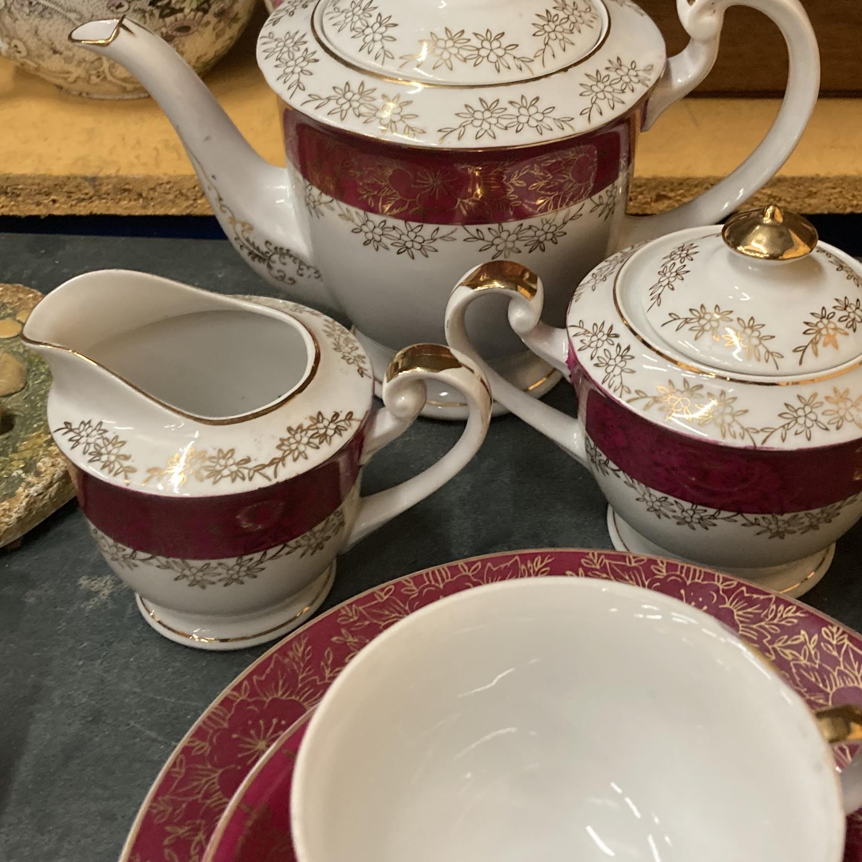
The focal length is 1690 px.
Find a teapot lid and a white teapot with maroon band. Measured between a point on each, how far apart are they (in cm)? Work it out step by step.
Teapot lid: pixel (462, 8), depth ≈ 54.9 cm
White teapot with maroon band: pixel (460, 129), depth ≈ 52.9 cm
Gap in the image plane ≈ 4.1 cm
Depth gap = 54.9 - 52.9 = 2.0 cm
Total distance = √(gap in the image plane² + depth gap²) = √(4.1² + 2.0²) = 4.6 cm
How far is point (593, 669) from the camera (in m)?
0.444
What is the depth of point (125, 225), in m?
0.722
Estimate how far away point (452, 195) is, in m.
0.543
